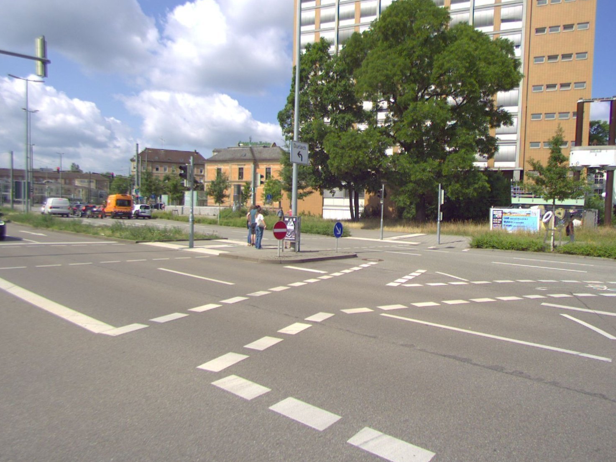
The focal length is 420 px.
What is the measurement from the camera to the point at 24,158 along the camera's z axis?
129 ft

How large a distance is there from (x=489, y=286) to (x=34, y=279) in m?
9.38

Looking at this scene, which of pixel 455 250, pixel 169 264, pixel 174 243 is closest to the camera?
pixel 169 264

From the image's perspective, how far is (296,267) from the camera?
37.3 ft

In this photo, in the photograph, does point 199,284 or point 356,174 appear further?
point 356,174

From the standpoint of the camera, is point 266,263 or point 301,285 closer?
point 301,285

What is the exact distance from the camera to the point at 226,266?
36.0ft

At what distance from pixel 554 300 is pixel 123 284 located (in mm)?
8181

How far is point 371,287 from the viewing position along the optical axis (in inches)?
331

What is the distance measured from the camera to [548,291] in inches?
338

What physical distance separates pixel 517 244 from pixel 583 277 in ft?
32.7

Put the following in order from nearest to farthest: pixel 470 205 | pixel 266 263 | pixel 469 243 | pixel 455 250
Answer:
1. pixel 266 263
2. pixel 455 250
3. pixel 469 243
4. pixel 470 205

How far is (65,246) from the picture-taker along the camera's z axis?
15380 mm

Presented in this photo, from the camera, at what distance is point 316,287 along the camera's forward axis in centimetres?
826

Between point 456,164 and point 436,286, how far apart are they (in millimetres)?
25546

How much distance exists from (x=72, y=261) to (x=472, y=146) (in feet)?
98.8

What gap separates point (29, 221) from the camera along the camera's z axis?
1144 inches

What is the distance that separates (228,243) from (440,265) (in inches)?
364

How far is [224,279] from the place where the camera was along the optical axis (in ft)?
29.2

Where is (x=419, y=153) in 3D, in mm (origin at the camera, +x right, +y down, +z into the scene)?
(9280, -6198, 33751)

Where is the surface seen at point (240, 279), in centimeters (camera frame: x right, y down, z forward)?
(-142, 99, 900)

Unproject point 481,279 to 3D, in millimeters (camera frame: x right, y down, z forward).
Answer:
(4342, 1170, 10079)

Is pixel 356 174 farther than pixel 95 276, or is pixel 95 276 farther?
pixel 356 174
